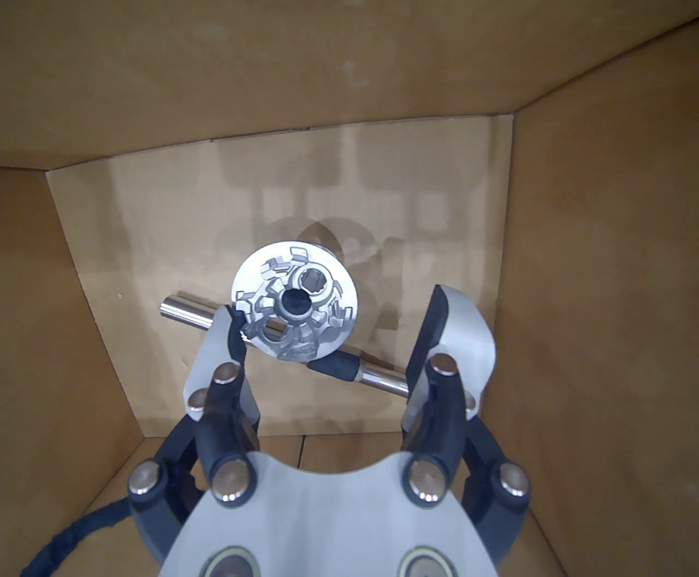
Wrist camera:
Q1. Estimate the distance from the camera to the spot at column 480, row 157.
a) 29.9 centimeters b) 3.4 centimeters c) 7.0 centimeters d) 14.5 centimeters
A1. d

Q2. Depth of the metal disc seen at column 294, row 305 from the viewer?
a) 12.6 centimeters b) 40.6 centimeters c) 22.6 centimeters d) 72.8 centimeters
A2. a

Q3. Check which of the rod seen at column 377, row 378 and the spot at column 604, row 531 is farther from the camera.
a) the rod seen at column 377, row 378 b) the spot at column 604, row 531
A3. a

Q4. What's the distance between the rod seen at column 377, row 378 and the metal disc seen at column 294, row 305?
a) 9.1 centimeters b) 6.1 centimeters
A4. a

Q5. Of the spot at column 299, row 57 and the spot at column 149, row 293, which is a longer way from the camera?
a) the spot at column 299, row 57 b) the spot at column 149, row 293
A5. b

Q6. Depth reading at the spot at column 123, row 377?
a) 20.1 centimeters b) 14.2 centimeters
A6. a

Q7. For this image, is the spot at column 582, row 525 less than 5 centimeters away from the camera?
a) No b) Yes
A7. a

Q8. So how far away from us is the spot at column 112, row 410 in this picture?
a) 11.0 centimeters b) 19.9 centimeters c) 6.1 centimeters
A8. b

